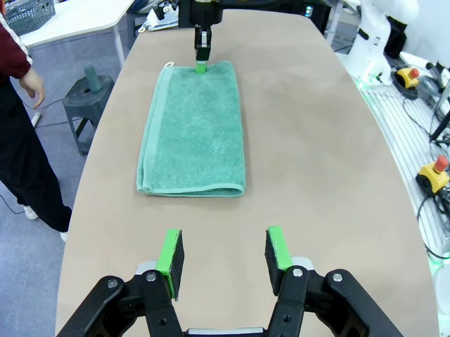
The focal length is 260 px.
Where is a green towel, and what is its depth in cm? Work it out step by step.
Position in the image: (194, 130)
Opposite edges: (145, 129), (241, 129)
Apparent size = 241 - 145 = 96 px
Real size ≈ 17.7 cm
Distance = focal length * real size / apparent size = 260 * 17.7 / 96 = 47.9 cm
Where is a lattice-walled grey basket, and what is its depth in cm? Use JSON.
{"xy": [31, 10], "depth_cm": 74.7}
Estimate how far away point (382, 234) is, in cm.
35.5
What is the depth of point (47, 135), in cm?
161.2
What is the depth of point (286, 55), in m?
0.631
